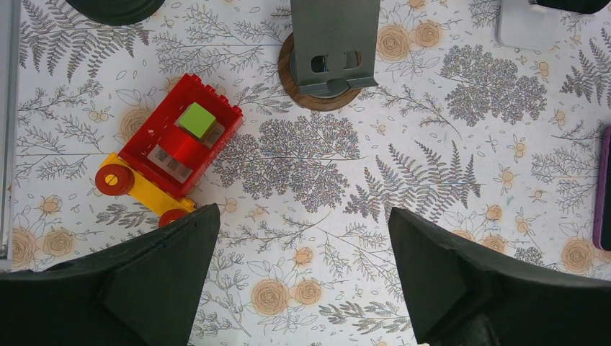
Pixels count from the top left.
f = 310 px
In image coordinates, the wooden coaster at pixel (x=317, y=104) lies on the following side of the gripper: right.
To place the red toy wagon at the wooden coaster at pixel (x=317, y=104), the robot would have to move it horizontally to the right in the image.
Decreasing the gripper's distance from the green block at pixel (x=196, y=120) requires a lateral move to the left.
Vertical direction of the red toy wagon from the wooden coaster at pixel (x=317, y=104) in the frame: down
